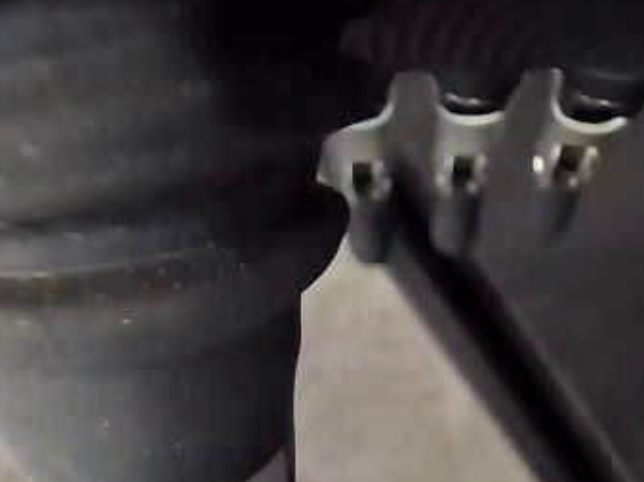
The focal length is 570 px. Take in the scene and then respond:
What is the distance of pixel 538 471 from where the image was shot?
0.252 metres

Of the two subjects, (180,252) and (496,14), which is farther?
(496,14)

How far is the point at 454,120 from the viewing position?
15.7cm

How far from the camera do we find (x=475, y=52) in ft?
0.285

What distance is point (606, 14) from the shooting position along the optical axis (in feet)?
0.264

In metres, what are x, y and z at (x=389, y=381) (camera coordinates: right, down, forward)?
(0.029, 0.061, 0.238)

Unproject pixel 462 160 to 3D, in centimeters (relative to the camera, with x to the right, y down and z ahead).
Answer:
(4.2, -2.4, 17.0)

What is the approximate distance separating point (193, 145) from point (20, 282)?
0.069 feet

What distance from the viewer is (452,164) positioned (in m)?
0.171

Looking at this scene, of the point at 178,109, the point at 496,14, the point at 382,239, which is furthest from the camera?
the point at 382,239

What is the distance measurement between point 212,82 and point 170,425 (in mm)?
35

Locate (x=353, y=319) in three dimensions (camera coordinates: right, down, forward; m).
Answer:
(0.013, 0.034, 0.241)

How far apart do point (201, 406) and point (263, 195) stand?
23 mm

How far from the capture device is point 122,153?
0.166ft

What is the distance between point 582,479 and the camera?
26.0 cm

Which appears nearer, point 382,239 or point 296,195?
point 296,195

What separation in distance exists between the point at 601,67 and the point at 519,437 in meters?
0.207

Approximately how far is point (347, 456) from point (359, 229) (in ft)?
0.344

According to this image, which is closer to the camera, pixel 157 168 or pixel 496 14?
pixel 157 168

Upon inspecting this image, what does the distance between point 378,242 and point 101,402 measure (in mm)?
126

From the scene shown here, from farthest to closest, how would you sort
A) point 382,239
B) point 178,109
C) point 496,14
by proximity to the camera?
point 382,239
point 496,14
point 178,109

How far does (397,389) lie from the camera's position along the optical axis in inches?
9.38

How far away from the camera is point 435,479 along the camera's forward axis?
9.12 inches
